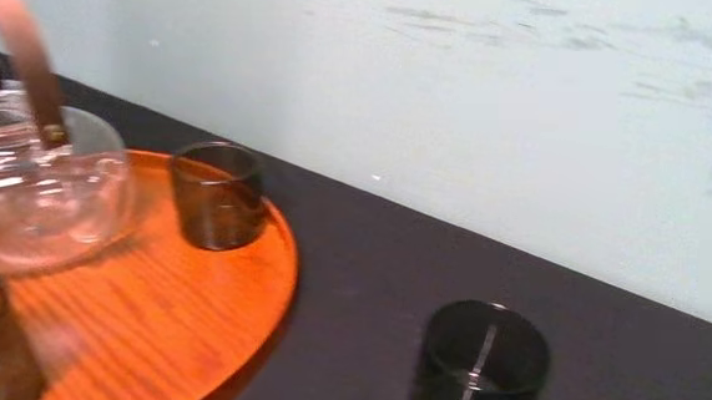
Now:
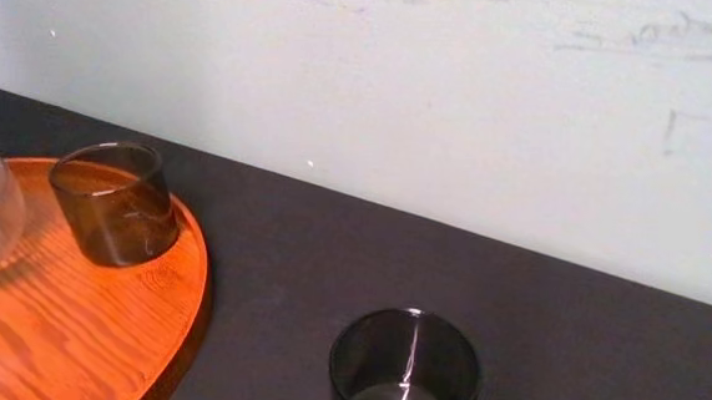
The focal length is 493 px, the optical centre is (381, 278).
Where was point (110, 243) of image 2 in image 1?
[207, 229]
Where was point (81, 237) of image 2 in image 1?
[183, 221]
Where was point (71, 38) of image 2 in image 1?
[171, 49]
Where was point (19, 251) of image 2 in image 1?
[126, 229]
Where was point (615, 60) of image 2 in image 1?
[670, 109]
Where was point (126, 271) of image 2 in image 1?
[220, 254]
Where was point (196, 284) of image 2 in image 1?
[284, 271]
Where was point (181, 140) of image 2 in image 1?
[257, 147]
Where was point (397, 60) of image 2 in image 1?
[472, 93]
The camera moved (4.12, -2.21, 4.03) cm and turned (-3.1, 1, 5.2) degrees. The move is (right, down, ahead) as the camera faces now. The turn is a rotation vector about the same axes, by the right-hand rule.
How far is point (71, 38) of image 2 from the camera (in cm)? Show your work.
Same point in image 1: (171, 49)
Lens distortion: small
Without the rotation = (171, 49) rotated by (3.1, -1, -5.2) degrees = (133, 35)
Parallax in x = 133 - 71 = 62 px
Pixels from centre = 133 - 381 = -248 px
Depth = (focal length · move right - pixels from centre · move ahead) / parallax = (493 · 4.12 - (-248) · 4.03) / 62 = (2031.16 - (-999.44)) / 62 = 3030.6 / 62 = 48.9 cm
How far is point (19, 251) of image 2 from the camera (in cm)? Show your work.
Same point in image 1: (126, 229)
Lens distortion: small
Without the rotation = (126, 229) rotated by (3.1, -1, -5.2) degrees = (109, 225)
Parallax in x = 109 - 19 = 90 px
Pixels from centre = 109 - 381 = -272 px
Depth = (focal length · move right - pixels from centre · move ahead) / parallax = (493 · 4.12 - (-272) · 4.03) / 90 = (2031.16 - (-1096.16)) / 90 = 3127.32 / 90 = 34.7 cm
